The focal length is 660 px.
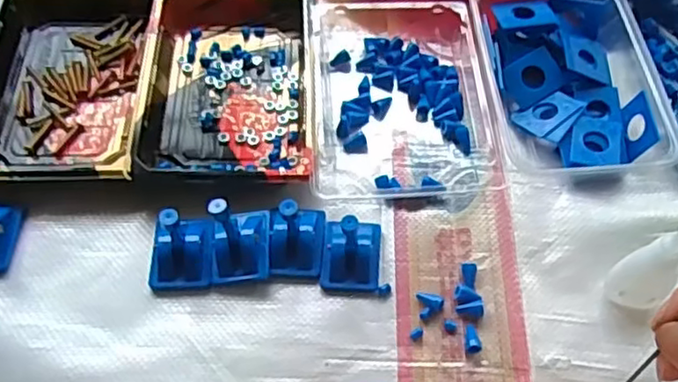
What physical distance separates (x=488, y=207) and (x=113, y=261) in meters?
0.230

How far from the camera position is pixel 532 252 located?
39.6cm

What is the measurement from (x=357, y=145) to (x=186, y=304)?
147mm

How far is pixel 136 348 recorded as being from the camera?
1.220 feet

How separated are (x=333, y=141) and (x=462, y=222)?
4.04 inches

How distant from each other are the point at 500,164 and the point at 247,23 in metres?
0.217

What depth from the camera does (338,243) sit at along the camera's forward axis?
383 millimetres

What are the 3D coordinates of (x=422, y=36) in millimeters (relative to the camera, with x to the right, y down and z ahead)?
(66, -117, 498)

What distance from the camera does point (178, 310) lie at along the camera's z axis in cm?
38.5

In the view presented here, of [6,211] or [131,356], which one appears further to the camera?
[6,211]

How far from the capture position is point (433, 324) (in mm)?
374

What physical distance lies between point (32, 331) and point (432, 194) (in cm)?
24.4

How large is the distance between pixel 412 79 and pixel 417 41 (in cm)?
3.9

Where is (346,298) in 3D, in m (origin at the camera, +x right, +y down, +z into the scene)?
(0.006, 0.063, 0.384)

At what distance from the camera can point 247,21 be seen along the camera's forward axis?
1.642 feet

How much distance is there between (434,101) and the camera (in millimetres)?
455

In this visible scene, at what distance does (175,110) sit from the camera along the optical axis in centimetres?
45.7

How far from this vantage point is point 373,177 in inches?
16.76

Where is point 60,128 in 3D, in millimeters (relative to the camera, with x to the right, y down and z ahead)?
(-179, -41, 452)
